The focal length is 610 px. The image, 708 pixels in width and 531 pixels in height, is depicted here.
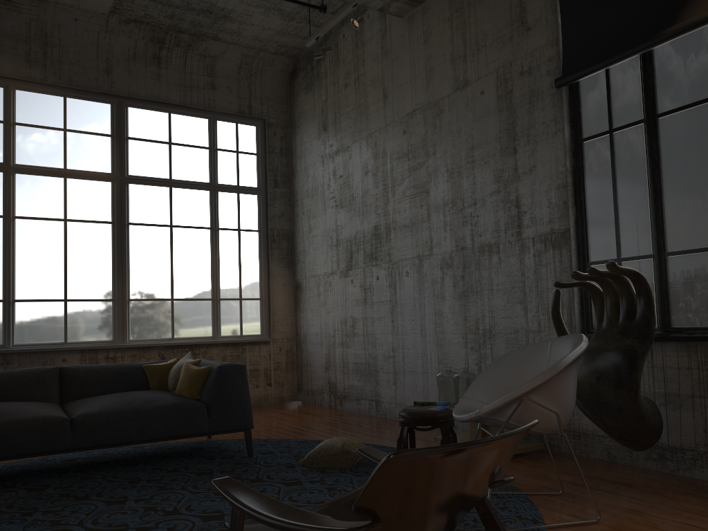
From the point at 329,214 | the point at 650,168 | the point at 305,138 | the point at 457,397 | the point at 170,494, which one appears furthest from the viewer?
the point at 305,138

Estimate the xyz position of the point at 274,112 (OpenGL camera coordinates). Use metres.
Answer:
(-1.24, 2.69, -9.53)

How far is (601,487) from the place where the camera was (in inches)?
160

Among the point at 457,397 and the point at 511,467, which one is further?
the point at 457,397

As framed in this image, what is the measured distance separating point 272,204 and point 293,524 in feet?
25.9

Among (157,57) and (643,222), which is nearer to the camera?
(643,222)

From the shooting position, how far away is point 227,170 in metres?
9.13

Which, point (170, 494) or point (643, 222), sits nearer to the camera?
point (170, 494)

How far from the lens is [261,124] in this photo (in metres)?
9.44

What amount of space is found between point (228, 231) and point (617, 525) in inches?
274

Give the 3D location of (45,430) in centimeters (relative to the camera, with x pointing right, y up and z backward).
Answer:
(-230, -108, -456)

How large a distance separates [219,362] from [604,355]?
3186 mm

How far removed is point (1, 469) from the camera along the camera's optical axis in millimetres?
5235

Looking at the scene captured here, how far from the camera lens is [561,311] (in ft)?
17.0

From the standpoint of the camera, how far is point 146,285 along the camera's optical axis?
8386 millimetres

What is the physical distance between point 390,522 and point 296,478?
2.93 metres

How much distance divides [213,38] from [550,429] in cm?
748

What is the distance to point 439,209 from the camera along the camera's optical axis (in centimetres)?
655

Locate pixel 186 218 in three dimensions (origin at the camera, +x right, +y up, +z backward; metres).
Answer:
(-2.39, 0.96, -8.75)

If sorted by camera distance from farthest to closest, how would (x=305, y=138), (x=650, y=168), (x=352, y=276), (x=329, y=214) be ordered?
(x=305, y=138) → (x=329, y=214) → (x=352, y=276) → (x=650, y=168)

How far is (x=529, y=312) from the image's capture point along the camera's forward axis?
5.48 m

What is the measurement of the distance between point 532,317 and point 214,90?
6004 millimetres

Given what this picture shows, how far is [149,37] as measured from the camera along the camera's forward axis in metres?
8.43
